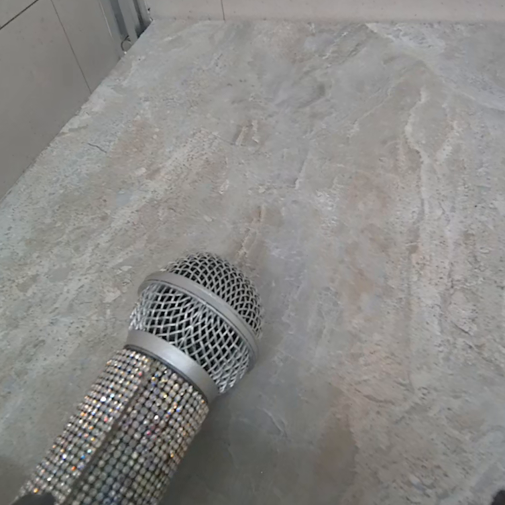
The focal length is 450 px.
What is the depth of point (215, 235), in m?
0.232
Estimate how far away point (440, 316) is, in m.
0.189
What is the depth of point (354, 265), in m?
0.210
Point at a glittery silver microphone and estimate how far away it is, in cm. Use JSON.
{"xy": [106, 468], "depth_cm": 12.8}
